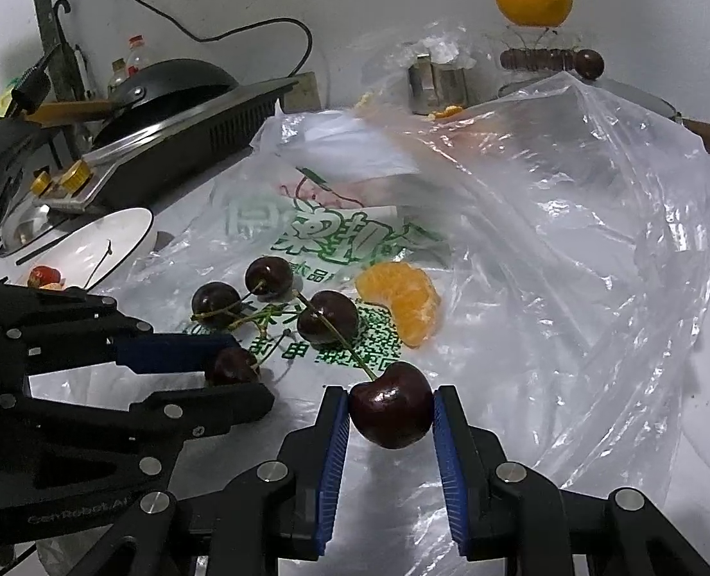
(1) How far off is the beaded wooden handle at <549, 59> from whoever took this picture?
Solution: 0.365 m
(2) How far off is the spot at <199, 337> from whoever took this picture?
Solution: 0.172 m
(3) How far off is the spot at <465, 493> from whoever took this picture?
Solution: 0.072 m
